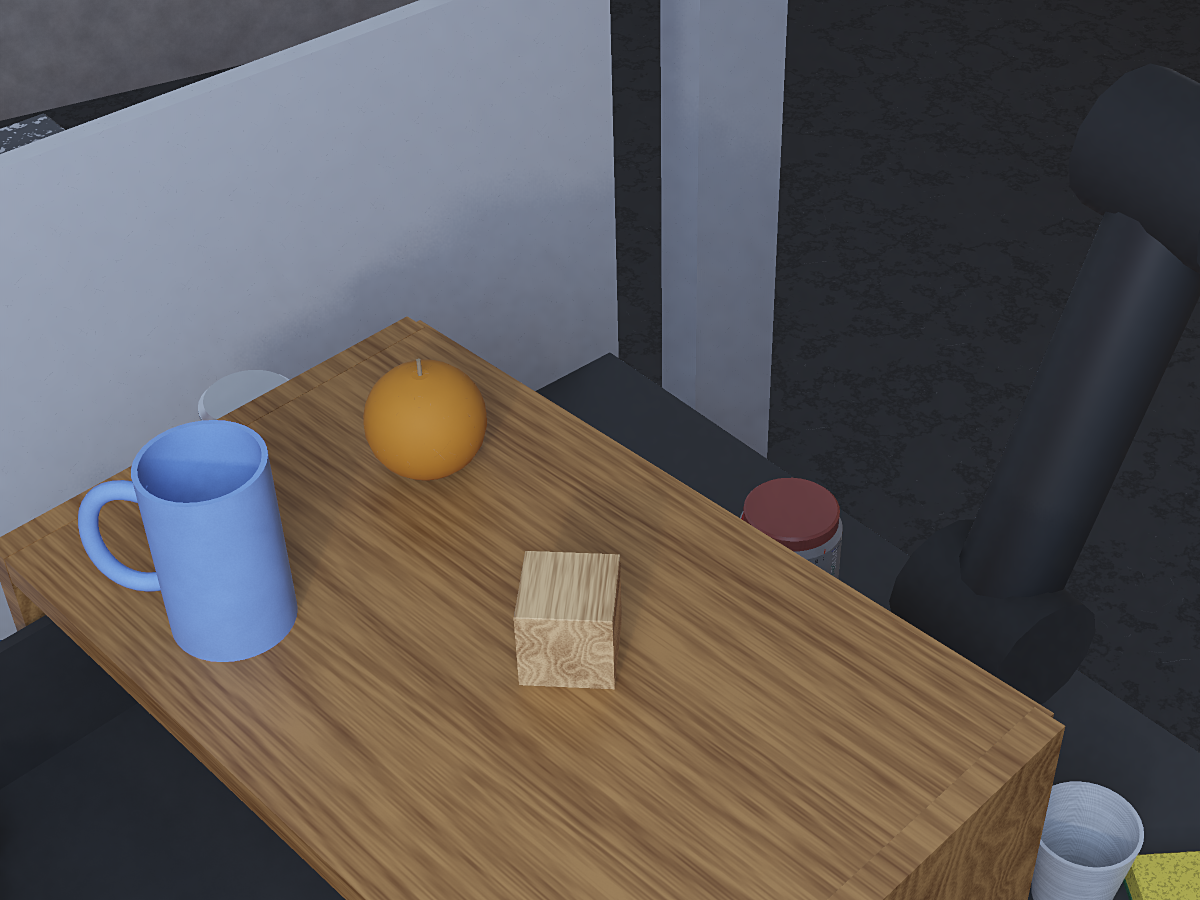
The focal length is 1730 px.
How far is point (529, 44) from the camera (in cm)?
153.6
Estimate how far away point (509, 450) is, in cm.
101.2
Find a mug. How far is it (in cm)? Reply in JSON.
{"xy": [205, 542], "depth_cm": 83.3}
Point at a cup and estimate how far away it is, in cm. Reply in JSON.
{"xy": [1085, 840], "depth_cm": 128.0}
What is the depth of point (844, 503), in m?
2.972
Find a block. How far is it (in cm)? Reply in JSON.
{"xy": [568, 619], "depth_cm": 83.5}
